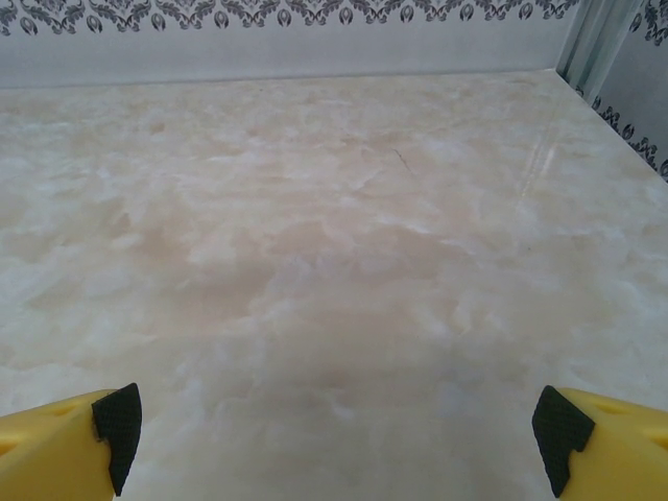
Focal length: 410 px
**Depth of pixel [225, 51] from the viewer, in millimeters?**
405 millimeters

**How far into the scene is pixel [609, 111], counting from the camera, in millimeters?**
410 millimeters

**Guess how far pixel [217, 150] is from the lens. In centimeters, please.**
30.9 centimeters

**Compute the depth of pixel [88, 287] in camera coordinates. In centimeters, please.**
22.0 centimeters

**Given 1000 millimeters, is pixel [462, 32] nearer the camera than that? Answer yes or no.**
yes

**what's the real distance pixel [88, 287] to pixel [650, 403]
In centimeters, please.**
27.7 centimeters

